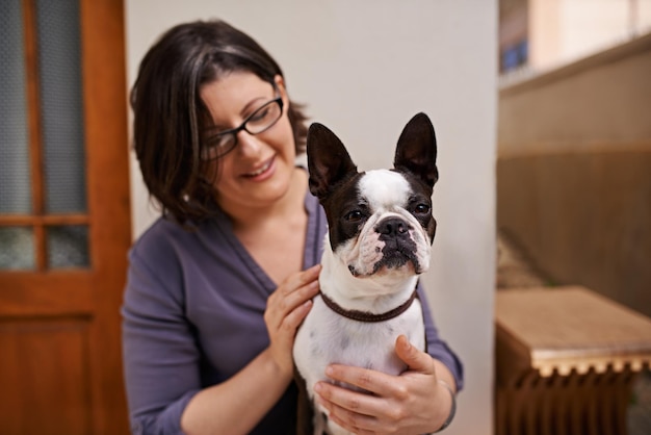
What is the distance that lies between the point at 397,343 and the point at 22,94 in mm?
1237

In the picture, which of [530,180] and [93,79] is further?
[530,180]

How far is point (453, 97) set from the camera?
81cm

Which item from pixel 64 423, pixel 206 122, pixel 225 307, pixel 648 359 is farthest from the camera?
pixel 64 423

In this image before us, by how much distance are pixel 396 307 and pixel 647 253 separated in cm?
203

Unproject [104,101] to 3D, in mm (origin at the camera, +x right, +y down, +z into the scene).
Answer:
(-574, -301, 1300)

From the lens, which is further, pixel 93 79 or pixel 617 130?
pixel 617 130

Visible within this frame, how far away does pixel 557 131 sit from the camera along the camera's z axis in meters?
2.53

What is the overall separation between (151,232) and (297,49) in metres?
0.44

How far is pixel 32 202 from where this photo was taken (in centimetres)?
135

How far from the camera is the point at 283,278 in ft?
2.74

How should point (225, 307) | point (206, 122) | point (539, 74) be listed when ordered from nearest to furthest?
point (206, 122), point (225, 307), point (539, 74)

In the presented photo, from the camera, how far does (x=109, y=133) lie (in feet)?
4.31

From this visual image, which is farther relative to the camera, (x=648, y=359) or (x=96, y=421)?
(x=96, y=421)

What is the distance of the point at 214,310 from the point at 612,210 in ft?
6.68

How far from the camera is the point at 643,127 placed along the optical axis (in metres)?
2.16

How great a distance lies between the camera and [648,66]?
1938 mm

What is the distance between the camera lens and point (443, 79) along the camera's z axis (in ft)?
2.62

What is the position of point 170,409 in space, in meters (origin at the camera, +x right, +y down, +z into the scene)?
(-0.26, 0.32, 0.83)

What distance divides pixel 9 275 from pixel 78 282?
6.9 inches

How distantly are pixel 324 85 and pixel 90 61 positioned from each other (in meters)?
0.73

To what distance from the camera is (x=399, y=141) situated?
49 centimetres

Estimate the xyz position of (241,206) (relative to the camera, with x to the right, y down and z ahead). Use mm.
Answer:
(-140, -18, 836)
